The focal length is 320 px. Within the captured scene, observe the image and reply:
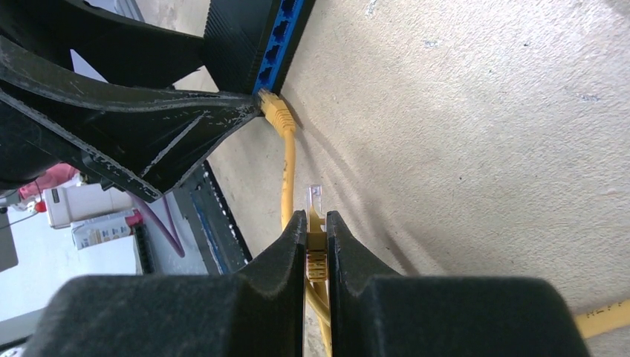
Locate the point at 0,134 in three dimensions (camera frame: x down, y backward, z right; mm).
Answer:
(-22, -147, -147)

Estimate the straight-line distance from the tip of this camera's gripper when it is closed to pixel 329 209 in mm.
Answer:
47

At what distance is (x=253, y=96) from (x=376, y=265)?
0.147 metres

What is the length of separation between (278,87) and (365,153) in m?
0.082

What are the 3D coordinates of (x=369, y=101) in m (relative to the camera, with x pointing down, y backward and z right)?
(-0.039, -0.154, 0.023)

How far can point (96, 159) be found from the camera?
0.150 m

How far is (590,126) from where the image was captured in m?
0.091

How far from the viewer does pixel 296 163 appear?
21.3 cm

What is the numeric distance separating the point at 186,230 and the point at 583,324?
43.5 cm

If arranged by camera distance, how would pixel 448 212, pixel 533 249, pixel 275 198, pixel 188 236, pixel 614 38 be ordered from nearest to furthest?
pixel 614 38, pixel 533 249, pixel 448 212, pixel 275 198, pixel 188 236

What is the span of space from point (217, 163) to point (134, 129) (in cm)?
16.7

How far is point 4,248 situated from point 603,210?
1.582 metres

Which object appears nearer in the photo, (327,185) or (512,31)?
(512,31)

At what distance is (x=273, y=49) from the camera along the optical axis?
0.605ft

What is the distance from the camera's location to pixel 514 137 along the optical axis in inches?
4.21

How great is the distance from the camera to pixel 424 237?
143 mm

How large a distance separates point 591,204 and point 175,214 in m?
0.480

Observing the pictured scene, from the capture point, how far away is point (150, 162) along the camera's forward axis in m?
0.176

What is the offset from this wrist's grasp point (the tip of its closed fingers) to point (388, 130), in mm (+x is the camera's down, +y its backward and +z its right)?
(-50, 0, 33)

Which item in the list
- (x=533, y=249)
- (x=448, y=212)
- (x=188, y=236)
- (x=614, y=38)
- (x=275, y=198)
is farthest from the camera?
(x=188, y=236)

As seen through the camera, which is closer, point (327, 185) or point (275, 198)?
point (327, 185)

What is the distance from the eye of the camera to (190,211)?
40.7 centimetres

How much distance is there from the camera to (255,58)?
17.9cm

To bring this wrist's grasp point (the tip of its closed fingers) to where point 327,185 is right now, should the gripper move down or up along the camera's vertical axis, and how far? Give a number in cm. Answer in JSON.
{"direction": "up", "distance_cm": 2.5}

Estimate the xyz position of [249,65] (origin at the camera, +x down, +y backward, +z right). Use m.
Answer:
(-0.067, -0.185, -0.041)

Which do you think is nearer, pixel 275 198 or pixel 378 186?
pixel 378 186

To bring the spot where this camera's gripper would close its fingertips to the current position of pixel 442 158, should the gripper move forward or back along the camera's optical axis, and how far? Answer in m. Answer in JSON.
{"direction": "back", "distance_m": 0.019}
